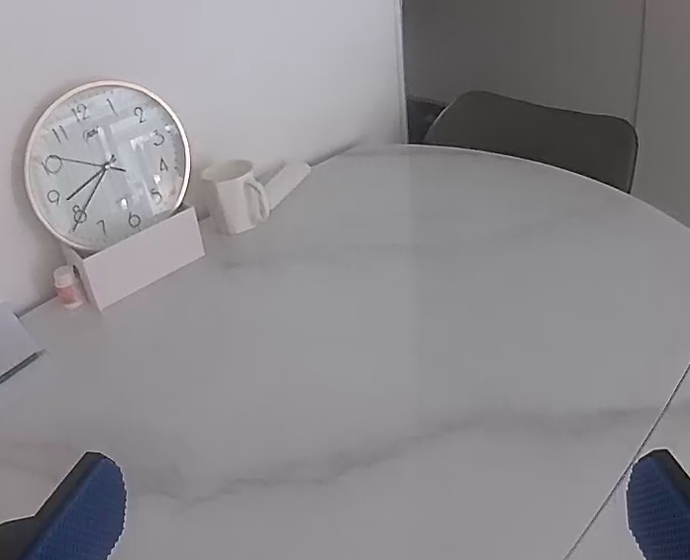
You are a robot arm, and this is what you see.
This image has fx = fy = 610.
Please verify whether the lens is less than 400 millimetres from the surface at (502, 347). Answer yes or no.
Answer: no
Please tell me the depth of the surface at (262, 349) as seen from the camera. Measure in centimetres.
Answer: 71.3 centimetres
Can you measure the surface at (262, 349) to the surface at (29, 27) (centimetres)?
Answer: 56.1 centimetres
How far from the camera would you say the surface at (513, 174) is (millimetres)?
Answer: 1056 millimetres
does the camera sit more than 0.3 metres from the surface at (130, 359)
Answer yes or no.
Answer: yes
